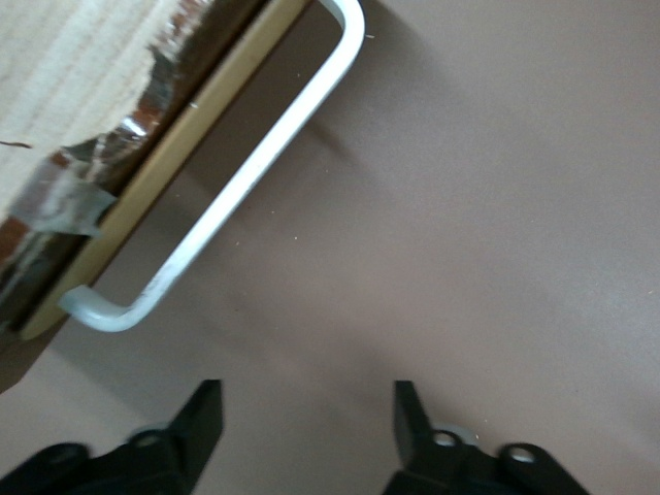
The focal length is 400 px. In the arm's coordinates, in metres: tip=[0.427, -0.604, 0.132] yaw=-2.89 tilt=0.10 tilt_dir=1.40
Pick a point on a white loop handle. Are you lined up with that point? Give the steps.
White loop handle: pixel (84, 303)
Where the gripper would land: (327, 299)
Offset right in the picture ≈ -0.088 m
Offset up in the picture ≈ 0.043 m
Picture right, in the arm's axes = (cos(yaw), sin(yaw)) = (cos(-2.89), sin(-2.89)) = (-0.969, -0.249)
Picture up, in the arm's axes = (-sin(yaw), cos(yaw)) = (0.249, -0.969)
Move = offset right × picture right + offset up × picture up = -0.088 × (-0.969, -0.249) + 0.043 × (0.249, -0.969) = (0.096, -0.020) m
Target = tip + move = (0.427, -0.604) + (0.096, -0.020) = (0.523, -0.624) m
Length of the move = √(0.096² + (-0.020)²) = 0.098 m
Lined up (within 0.02 m)? 0.098 ≥ 0.02, so no
